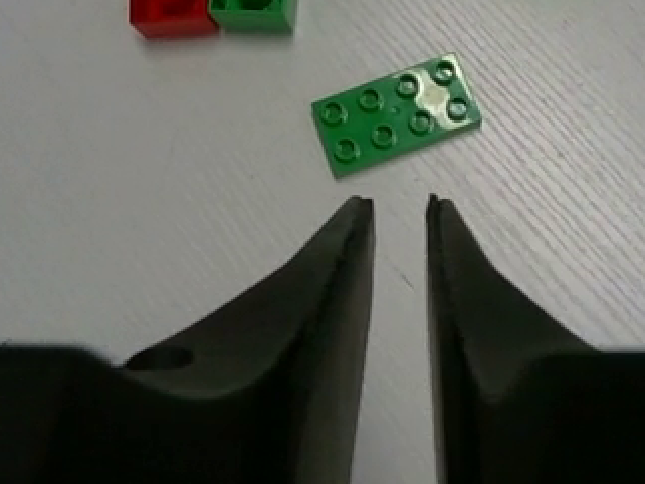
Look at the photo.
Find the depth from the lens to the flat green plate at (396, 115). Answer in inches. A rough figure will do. 13 in
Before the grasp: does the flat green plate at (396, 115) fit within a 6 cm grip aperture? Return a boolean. true
